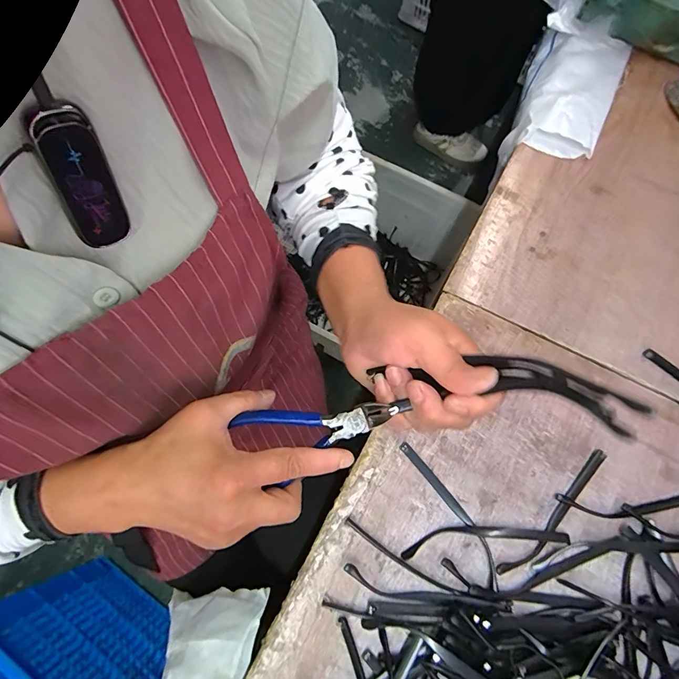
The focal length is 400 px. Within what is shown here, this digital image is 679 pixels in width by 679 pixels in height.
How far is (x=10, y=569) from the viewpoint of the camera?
1.062 metres

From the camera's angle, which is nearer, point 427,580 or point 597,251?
point 427,580

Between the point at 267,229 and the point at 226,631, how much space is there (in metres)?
0.362

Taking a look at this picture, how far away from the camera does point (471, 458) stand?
35.8cm

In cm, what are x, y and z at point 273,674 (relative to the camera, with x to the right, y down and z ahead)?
(-5.3, 26.7, 32.0)

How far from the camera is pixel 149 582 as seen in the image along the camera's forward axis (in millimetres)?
1051

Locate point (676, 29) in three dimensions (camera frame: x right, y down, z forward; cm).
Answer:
(35.2, -32.5, 42.0)

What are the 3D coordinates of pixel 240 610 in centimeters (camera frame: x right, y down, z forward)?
(-9.5, 26.0, 38.4)

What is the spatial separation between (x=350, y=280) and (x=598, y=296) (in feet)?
0.887

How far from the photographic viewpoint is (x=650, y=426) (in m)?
0.364

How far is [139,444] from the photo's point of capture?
0.249m

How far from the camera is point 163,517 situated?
0.808 ft

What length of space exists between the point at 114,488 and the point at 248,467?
0.270ft

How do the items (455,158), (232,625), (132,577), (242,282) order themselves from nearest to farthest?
(242,282), (232,625), (132,577), (455,158)

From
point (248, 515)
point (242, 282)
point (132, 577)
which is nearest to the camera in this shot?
point (248, 515)

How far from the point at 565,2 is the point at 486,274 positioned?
388mm

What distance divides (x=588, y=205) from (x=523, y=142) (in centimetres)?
9.9

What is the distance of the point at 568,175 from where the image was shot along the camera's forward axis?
1.435ft

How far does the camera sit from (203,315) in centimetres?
25.3

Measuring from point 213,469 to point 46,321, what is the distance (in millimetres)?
116

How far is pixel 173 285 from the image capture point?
224 mm

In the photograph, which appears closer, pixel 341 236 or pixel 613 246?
pixel 341 236

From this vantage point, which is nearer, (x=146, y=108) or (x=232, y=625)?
(x=146, y=108)
